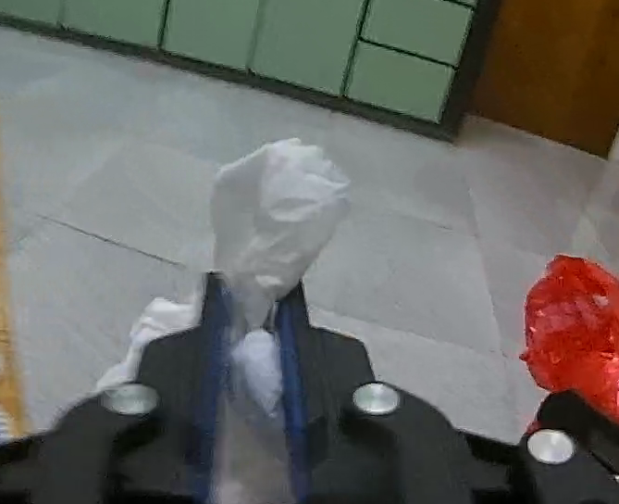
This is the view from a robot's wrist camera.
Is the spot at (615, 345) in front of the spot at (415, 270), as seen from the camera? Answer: yes
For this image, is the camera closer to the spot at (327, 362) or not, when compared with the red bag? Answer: yes
